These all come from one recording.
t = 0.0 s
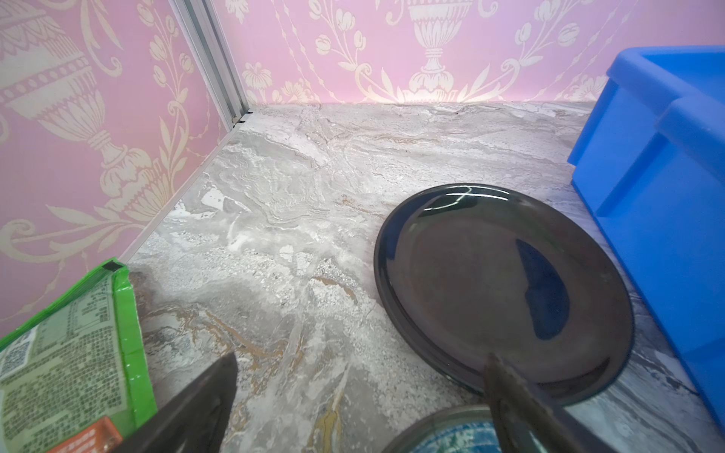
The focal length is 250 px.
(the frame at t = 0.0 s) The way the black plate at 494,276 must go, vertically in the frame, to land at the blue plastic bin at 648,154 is up.
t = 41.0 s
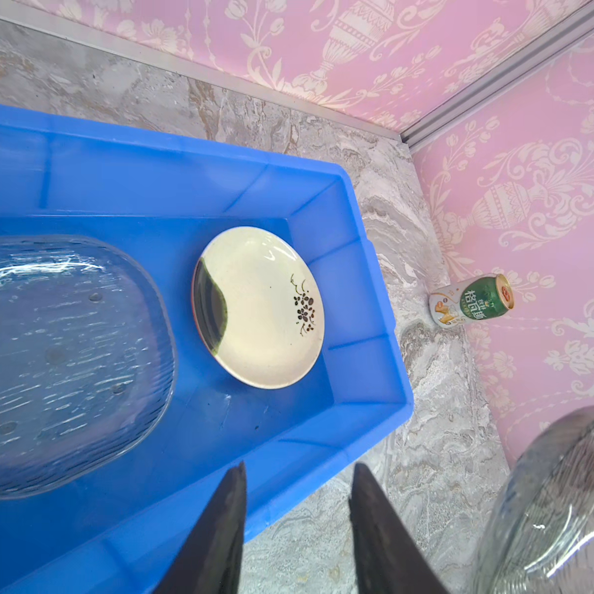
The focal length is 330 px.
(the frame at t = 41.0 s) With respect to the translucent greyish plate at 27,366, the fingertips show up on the right side of the frame.
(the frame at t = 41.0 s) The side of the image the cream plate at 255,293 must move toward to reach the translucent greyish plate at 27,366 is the left.
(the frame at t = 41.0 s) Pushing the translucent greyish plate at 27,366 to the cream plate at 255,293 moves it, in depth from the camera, farther
